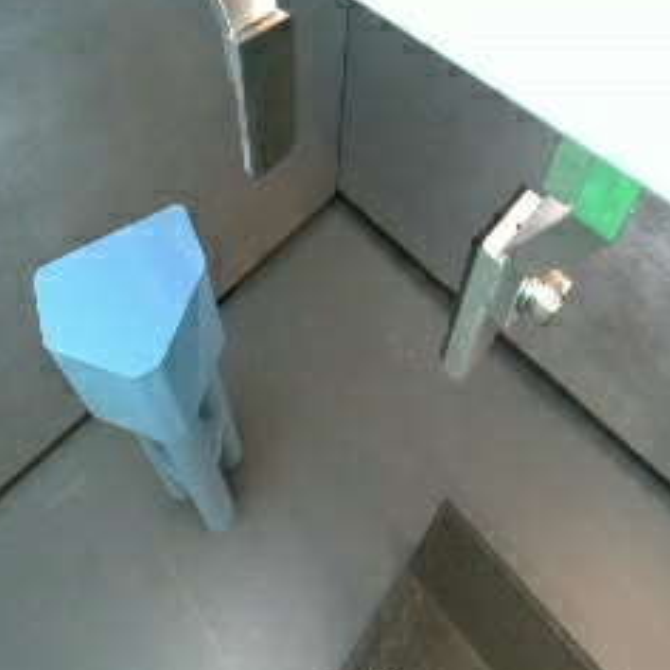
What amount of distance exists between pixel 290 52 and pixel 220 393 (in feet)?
0.47

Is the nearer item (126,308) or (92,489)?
(126,308)

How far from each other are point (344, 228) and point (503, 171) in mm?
137

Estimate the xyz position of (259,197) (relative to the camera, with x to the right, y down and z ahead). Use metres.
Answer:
(-0.062, -0.085, 0.365)

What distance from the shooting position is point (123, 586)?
263 mm

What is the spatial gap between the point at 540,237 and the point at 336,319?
0.842 ft

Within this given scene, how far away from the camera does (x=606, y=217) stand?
9.0cm

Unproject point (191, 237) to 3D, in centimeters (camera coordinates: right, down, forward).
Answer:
(-6.0, -3.1, 18.4)

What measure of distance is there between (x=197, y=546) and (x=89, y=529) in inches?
2.79

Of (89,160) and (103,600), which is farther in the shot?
(89,160)

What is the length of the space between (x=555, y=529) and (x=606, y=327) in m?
0.11

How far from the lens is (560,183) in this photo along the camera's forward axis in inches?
3.80

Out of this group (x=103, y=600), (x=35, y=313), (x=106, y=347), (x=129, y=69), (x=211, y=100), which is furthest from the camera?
(x=211, y=100)

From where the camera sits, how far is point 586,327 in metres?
0.31

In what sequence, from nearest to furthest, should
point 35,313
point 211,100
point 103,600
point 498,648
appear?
point 498,648
point 103,600
point 35,313
point 211,100

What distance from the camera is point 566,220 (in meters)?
0.10

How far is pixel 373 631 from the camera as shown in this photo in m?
0.25

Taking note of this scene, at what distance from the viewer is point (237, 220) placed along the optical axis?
35.6cm

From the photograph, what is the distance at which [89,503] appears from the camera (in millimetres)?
285

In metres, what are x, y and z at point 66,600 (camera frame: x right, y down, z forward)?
(-0.160, 0.119, 0.260)

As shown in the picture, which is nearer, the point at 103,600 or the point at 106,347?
the point at 106,347

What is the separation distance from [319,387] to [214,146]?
164 mm

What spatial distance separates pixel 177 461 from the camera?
0.717 feet
